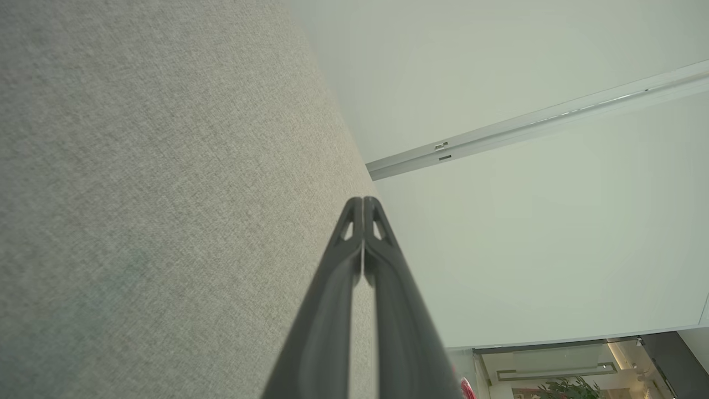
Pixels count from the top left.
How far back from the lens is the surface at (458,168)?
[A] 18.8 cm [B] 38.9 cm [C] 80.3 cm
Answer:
C
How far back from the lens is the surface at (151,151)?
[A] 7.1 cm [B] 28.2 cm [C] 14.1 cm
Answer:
C
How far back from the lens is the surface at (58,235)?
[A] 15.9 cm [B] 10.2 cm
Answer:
B
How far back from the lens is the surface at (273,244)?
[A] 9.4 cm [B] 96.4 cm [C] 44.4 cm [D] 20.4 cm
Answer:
D
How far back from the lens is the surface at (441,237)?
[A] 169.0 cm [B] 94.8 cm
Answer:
B
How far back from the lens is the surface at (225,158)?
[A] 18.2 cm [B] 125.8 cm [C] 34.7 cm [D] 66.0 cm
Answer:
A
